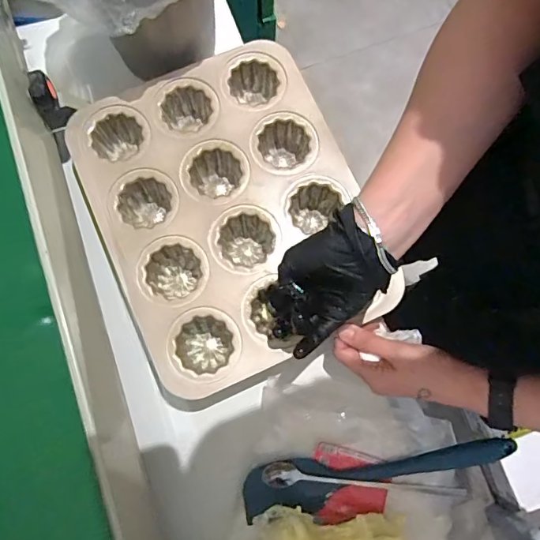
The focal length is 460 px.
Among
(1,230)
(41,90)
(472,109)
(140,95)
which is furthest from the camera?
(1,230)

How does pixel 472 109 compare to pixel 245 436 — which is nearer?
pixel 472 109

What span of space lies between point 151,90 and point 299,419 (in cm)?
37.3

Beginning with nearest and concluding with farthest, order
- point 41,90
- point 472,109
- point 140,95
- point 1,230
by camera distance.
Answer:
point 472,109
point 41,90
point 140,95
point 1,230

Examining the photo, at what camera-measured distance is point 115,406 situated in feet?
1.554

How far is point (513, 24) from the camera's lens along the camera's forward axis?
317mm

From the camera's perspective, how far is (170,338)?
17.19 inches

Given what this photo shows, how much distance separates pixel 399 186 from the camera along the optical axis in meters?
0.346

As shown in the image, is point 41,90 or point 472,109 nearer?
point 472,109

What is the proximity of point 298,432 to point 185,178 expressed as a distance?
0.278 m

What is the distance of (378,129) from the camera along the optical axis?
1356 millimetres

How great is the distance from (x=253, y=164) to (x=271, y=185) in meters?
0.029

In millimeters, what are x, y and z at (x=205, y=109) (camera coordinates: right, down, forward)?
(-72, -179, 511)

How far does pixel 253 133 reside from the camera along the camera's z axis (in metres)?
0.475

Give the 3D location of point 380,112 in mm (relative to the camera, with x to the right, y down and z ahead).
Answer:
(328, -466, 1357)

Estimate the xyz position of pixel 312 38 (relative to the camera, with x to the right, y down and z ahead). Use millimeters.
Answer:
(127, -698, 1383)

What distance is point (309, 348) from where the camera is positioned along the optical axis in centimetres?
38.5

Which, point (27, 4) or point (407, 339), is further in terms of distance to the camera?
point (27, 4)

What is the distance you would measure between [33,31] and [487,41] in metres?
0.523

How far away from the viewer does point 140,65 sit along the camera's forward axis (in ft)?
1.696

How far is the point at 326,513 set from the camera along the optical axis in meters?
0.451

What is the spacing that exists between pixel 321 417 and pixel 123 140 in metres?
0.371

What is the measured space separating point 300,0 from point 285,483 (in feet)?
4.587
